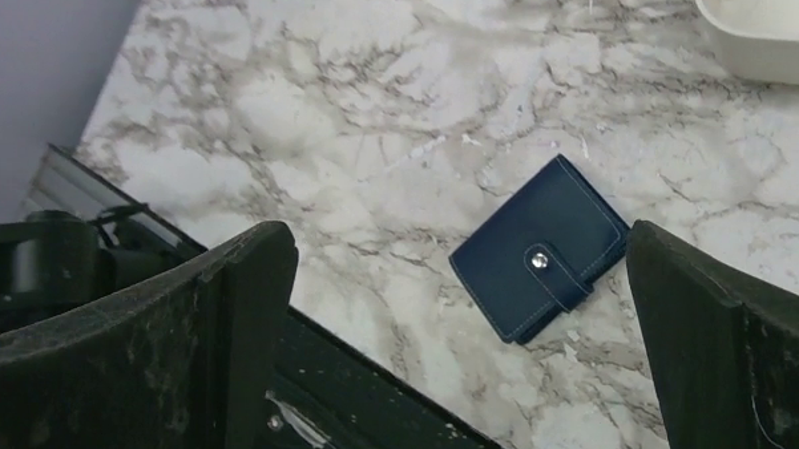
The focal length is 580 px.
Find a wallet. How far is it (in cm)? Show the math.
Position in the image: (531, 261)
Opposite edges: (481, 309), (601, 198)
Size in the image = √((601 − 481)² + (309 − 198)²) = 163 px
Physical size ≈ 10.4 cm
Depth = focal length × physical size / size in the image = 580 × 10.4 / 163 = 37.0 cm
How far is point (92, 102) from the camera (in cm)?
69.8
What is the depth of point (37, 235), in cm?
41.6
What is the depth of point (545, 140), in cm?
39.6
